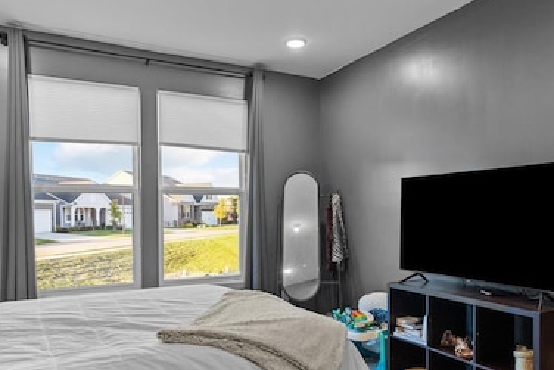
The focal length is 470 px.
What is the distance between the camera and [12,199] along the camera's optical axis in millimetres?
3336

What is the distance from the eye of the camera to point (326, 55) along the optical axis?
166 inches

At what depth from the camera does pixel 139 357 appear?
1.39m

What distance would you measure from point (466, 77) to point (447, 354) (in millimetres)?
1831

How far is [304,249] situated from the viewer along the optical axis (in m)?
4.36

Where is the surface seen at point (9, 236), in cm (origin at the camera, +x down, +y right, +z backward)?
(38, -192, -331)

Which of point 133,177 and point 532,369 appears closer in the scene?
point 532,369

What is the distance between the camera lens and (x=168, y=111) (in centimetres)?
415

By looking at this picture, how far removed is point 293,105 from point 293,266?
62.7 inches

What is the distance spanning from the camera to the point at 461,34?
10.8 ft

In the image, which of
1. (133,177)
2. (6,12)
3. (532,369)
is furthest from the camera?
(133,177)

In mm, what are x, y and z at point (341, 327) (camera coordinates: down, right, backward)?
(527, 235, -1679)

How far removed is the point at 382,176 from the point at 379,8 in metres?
1.31

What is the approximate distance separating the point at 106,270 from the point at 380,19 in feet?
9.55

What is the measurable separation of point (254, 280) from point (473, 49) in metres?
2.54

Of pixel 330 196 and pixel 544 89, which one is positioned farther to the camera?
pixel 330 196

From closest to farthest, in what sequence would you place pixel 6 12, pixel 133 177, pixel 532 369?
pixel 532 369 → pixel 6 12 → pixel 133 177

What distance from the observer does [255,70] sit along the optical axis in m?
4.45

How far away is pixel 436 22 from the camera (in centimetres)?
350

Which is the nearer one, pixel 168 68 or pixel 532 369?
pixel 532 369

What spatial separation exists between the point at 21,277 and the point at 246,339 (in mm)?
2455

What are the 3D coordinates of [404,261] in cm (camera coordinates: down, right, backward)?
(56, 92, -337)

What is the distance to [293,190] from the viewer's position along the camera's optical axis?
447 cm
